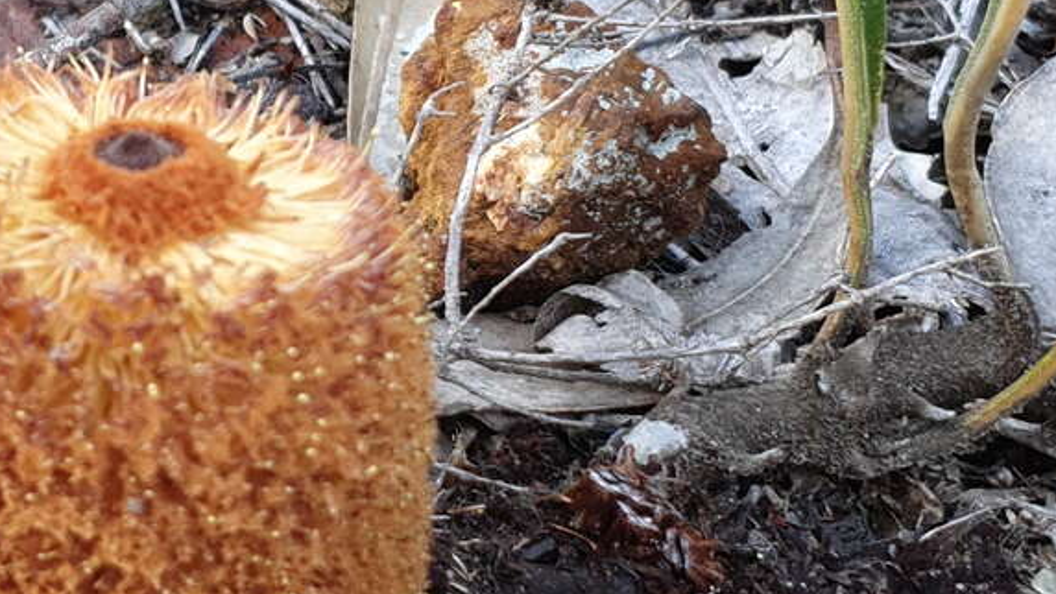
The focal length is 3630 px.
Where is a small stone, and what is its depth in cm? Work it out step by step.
Pixel: (549, 142)
Edge pixels: (431, 32), (661, 251)
Size in pixels = √((661 − 431)² + (251 − 32)²) = 318 px
Real size ≈ 4.4 cm
Depth = focal length × real size ÷ size in pixels = 3630 × 4.4 ÷ 318 = 50.2 cm
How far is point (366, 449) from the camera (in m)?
0.38
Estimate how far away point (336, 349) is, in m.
0.38
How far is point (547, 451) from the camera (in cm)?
49.3
